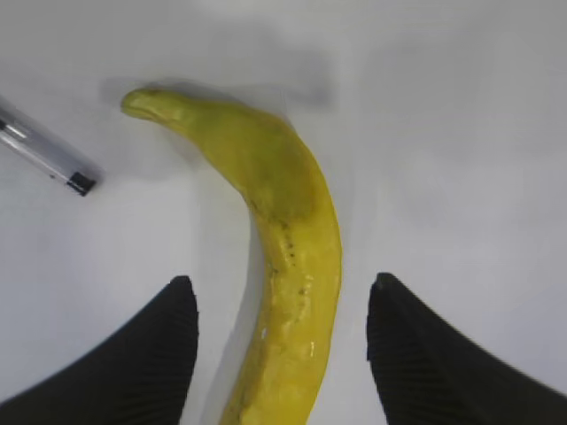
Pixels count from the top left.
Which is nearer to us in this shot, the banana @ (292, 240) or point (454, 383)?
Point (454, 383).
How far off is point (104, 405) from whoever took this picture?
65 mm.
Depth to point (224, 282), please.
203 mm.
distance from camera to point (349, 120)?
203 mm.
